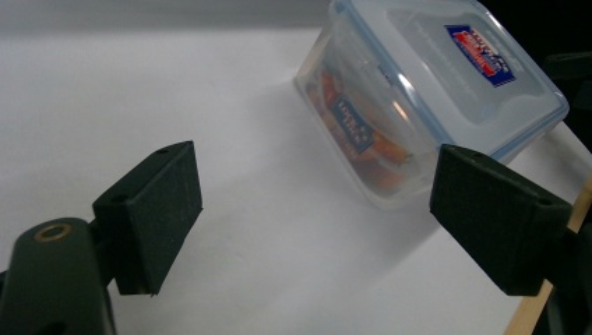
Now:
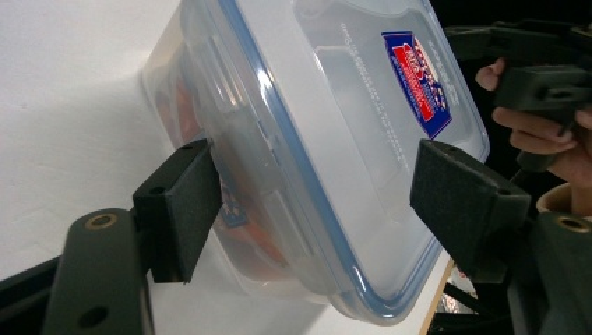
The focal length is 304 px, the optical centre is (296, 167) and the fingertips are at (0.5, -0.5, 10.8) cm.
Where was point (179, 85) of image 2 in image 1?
[323, 73]
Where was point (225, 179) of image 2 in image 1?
[357, 118]
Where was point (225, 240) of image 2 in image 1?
[357, 166]
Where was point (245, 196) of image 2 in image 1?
[371, 121]
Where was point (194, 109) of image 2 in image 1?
[335, 83]
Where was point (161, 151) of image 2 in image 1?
[310, 122]
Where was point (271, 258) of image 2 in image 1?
[392, 163]
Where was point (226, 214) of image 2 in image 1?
[358, 143]
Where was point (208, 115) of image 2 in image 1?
[345, 80]
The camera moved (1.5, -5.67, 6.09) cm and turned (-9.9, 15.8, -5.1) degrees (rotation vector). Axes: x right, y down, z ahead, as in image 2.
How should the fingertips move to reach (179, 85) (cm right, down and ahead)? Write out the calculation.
In image 1: (323, 73)
Lens distortion: small
Without the rotation = (323, 73) rotated by (9.9, -15.8, 5.1) degrees = (249, 9)
Shift in y = 9 − 85 = -76 px
Pixels from centre = 9 − 167 = -158 px
Depth = (focal length × move down − pixels from centre × move ahead) / shift = (304 × (-5.67) − (-158) × 6.09) / (-76) = (-1723.68 − (-962.22)) / (-76) = -761.46 / (-76) = 10.0 cm
Right of the camera = (x − centre x) × depth / focal length = (179 − 296) × 10.0 / 304 = -3.8 cm
Down from the camera = (y − centre y) × depth / focal length = (85 − 167) × 10.0 / 304 = -2.7 cm
Offset = (right, down, depth) − fingertips = (-3.8, -2.7, 10.0) − (0.5, -0.5, 10.8) = (-4.3, -2.2, -0.8) cm
If I closed now, would that point be between the fingertips? no
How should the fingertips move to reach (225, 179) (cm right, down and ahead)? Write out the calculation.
In image 1: (357, 118)
Lens distortion: small
Without the rotation = (357, 118) rotated by (9.9, -15.8, 5.1) degrees = (280, 65)
Shift in y = 65 − 179 = -114 px
Pixels from centre = 65 − 167 = -102 px
Depth = (focal length × move down − pixels from centre × move ahead) / shift = (304 × (-5.67) − (-102) × 6.09) / (-114) = (-1723.68 − (-621.18)) / (-114) = -1102.5 / (-114) = 9.7 cm
Right of the camera = (x − centre x) × depth / focal length = (225 − 296) × 9.7 / 304 = -2.3 cm
Down from the camera = (y − centre y) × depth / focal length = (179 − 167) × 9.7 / 304 = 0.4 cm
Offset = (right, down, depth) − fingertips = (-2.3, 0.4, 9.7) − (0.5, -0.5, 10.8) = (-2.8, 0.9, -1.1) cm
If I closed now, would that point be between the fingertips? maybe
